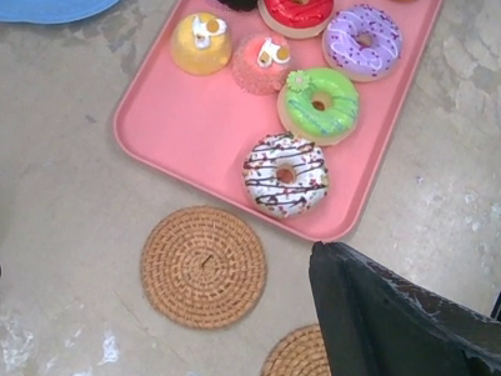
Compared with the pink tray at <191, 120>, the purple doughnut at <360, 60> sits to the right in the photo.
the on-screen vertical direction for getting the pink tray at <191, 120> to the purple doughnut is up
